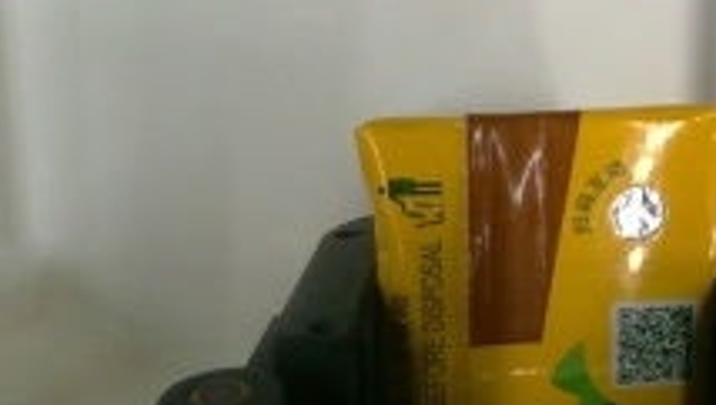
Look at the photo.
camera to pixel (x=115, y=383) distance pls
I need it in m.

around 0.193 m

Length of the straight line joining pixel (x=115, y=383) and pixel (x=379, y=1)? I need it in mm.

around 115 mm

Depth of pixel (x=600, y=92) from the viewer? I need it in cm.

around 17.8 cm

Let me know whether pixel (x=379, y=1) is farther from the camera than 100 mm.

yes

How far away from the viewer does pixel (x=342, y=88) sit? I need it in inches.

around 7.3 in

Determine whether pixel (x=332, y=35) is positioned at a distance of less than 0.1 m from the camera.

no

